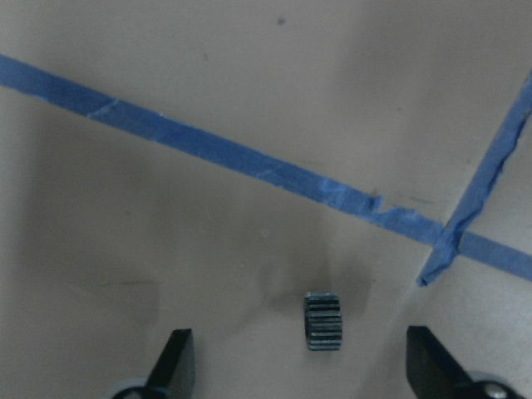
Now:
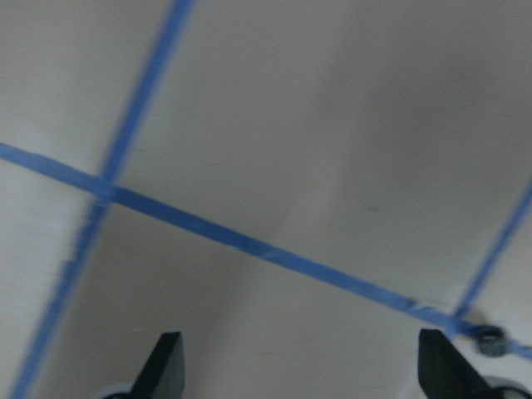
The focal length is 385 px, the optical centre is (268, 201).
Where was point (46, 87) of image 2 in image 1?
out of view
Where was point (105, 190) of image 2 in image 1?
out of view
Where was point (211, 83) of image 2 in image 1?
out of view
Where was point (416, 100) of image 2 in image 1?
out of view
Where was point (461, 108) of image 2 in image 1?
out of view
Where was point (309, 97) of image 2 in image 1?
out of view
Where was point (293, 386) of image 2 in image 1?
[95, 326]
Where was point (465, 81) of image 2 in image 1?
out of view
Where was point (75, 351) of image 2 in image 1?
out of view
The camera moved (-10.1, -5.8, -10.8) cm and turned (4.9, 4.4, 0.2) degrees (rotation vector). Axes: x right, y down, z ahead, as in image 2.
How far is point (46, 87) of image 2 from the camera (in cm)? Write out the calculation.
In image 1: out of view, so can't triangulate
Estimated depth ≈ 20.9 cm
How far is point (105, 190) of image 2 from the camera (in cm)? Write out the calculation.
In image 1: out of view, so can't triangulate
Estimated depth ≈ 22.2 cm
